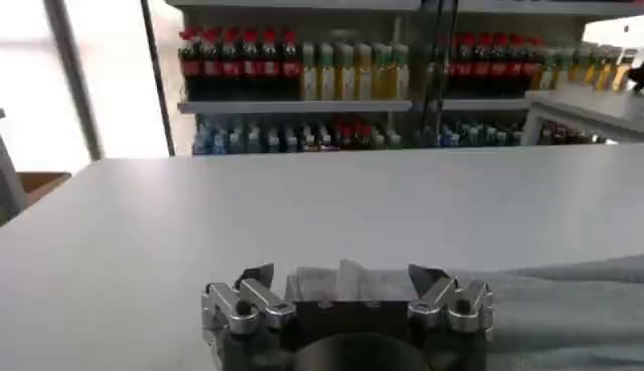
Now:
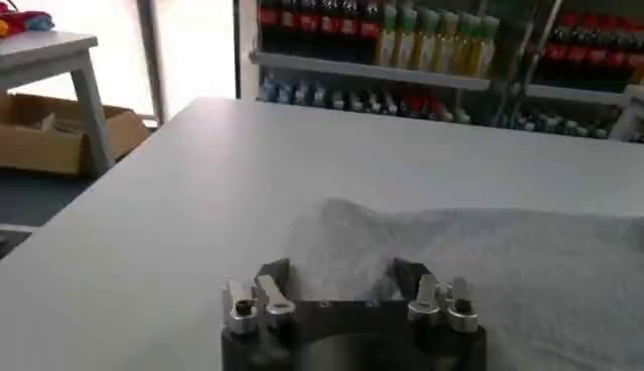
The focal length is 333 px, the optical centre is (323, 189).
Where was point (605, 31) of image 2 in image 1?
[500, 47]
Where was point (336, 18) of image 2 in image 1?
[258, 62]
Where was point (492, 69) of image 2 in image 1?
[410, 89]
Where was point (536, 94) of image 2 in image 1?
[453, 107]
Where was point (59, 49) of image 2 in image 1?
out of view
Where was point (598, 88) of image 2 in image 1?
[505, 96]
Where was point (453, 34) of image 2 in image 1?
[369, 64]
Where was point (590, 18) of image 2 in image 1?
[485, 38]
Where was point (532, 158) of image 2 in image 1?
[419, 175]
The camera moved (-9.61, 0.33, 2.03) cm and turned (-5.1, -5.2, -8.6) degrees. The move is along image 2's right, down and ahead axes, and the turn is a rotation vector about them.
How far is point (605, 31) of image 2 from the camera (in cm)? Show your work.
In image 1: (500, 47)
Lens distortion: small
Corrected for the turn = (500, 47) rotated by (5.1, 5.2, 8.6) degrees = (573, 35)
Shift in x = 573 - 605 = -32 px
Pixels from centre = 573 - 323 = 250 px
Depth = (focal length * move right - pixels from centre * move ahead) / shift = (333 * (-9.61) - 250 * 2.03) / (-32) = (-3200.13 - 507.5) / (-32) = -3707.63 / (-32) = 115.9 cm
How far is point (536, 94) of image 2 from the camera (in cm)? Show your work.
In image 1: (453, 107)
Lens distortion: small
Corrected for the turn = (453, 107) rotated by (5.1, 5.2, 8.6) degrees = (507, 95)
Shift in x = 507 - 536 = -29 px
Pixels from centre = 507 - 323 = 184 px
Depth = (focal length * move right - pixels from centre * move ahead) / shift = (333 * (-9.61) - 184 * 2.03) / (-29) = (-3200.13 - 373.52) / (-29) = -3573.65 / (-29) = 123.2 cm
